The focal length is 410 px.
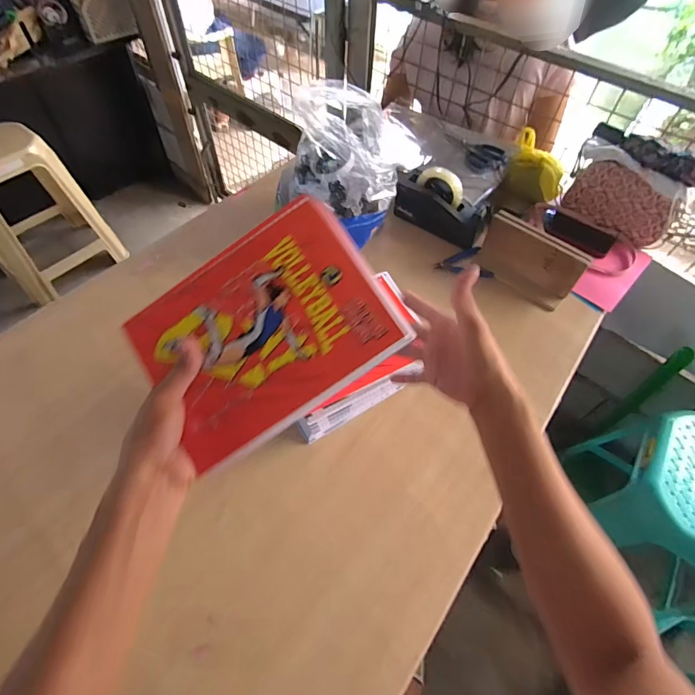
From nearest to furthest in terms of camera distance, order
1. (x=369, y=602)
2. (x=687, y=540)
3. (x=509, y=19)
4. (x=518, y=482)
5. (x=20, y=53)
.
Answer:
(x=518, y=482) → (x=369, y=602) → (x=687, y=540) → (x=509, y=19) → (x=20, y=53)

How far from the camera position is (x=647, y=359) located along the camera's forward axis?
124.1cm

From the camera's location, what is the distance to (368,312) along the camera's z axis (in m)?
0.310

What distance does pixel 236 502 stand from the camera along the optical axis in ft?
2.059

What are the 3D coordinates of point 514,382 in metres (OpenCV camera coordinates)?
(0.143, 0.029, 0.356)

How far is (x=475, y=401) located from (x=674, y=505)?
0.877 meters

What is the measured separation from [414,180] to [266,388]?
759 mm

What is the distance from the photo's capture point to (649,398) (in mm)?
1272

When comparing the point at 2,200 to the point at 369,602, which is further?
the point at 2,200

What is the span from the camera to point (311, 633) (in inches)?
22.11

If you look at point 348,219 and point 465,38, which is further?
point 465,38

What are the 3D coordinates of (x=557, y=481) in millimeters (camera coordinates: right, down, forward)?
(173, 108, 347)

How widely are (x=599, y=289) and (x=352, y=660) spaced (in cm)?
83.9

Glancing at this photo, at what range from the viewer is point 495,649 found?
54.58 inches

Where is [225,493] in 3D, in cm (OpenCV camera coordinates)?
(-17.9, 21.0, 63.0)

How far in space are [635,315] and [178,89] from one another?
2285mm

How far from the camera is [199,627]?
1.825 feet

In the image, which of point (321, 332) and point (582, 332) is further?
point (582, 332)

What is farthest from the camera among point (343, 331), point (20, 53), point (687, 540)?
point (20, 53)

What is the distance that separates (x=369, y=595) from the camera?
22.57 inches

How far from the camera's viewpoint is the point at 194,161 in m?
2.377

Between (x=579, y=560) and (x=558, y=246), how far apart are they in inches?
24.38

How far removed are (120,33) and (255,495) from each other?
7.787ft
